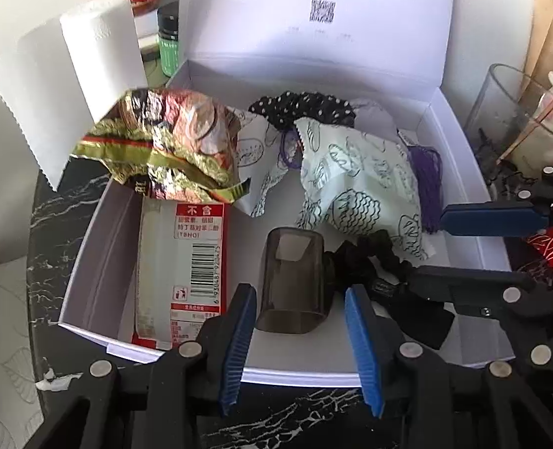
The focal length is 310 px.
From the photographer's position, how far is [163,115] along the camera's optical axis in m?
0.151

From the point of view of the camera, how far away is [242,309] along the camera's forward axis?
9.8 centimetres

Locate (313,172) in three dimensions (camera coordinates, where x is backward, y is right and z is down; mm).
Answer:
(-185, 22, -32)

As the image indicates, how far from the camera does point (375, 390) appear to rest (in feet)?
0.226

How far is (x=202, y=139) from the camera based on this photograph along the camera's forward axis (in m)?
0.145

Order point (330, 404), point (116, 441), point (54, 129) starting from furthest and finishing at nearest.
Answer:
1. point (54, 129)
2. point (330, 404)
3. point (116, 441)

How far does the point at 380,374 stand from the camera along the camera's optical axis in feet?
0.231

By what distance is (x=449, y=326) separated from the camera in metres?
0.177

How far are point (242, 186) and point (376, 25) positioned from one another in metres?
0.218

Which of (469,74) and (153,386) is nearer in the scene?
(153,386)

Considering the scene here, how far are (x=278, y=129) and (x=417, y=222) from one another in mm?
141

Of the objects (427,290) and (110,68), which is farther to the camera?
(110,68)

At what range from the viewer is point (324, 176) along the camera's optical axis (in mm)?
181

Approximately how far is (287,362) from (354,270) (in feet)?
0.246

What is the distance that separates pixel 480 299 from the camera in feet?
0.341

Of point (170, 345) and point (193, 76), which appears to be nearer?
point (170, 345)

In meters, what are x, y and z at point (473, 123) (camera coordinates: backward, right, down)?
(-0.201, 0.158, -0.081)

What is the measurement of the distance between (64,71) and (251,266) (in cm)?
23.7

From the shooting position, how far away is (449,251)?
0.724 ft

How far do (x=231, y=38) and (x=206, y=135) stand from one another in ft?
0.544

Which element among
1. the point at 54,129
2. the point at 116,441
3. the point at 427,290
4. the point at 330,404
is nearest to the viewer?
the point at 116,441

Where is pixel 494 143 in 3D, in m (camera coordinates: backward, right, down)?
(-0.182, 0.162, -0.060)

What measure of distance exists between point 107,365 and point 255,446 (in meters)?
0.137
